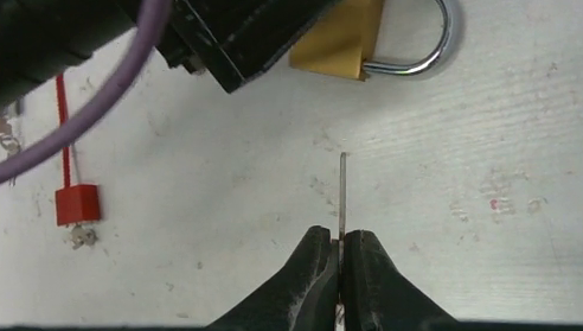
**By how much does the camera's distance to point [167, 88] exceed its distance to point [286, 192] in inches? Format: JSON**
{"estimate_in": 2.4}

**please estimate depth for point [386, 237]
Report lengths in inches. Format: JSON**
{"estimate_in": 11.9}

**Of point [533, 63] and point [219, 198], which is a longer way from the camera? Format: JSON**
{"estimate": "point [219, 198]"}

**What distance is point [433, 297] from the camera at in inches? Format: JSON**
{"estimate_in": 11.2}

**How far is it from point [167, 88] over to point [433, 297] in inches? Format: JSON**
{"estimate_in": 9.8}

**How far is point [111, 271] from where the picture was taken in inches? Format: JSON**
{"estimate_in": 17.6}

